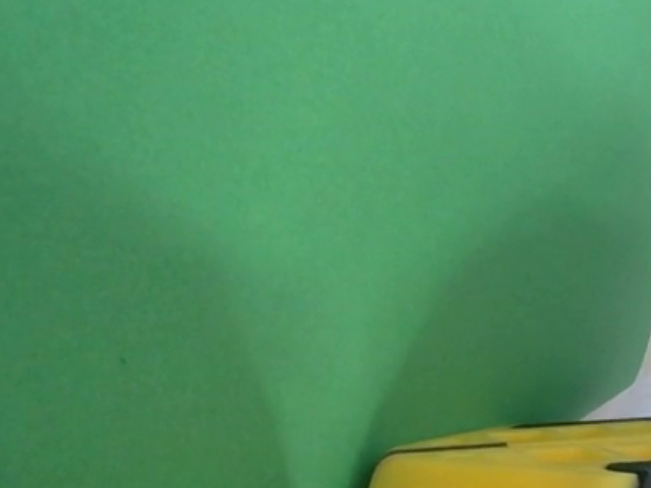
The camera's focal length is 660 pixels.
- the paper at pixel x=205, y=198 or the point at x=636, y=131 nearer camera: The paper at pixel x=205, y=198.
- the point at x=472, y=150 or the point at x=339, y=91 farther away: The point at x=472, y=150.
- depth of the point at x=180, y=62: 7.4 cm.
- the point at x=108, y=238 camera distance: 7.0 cm.
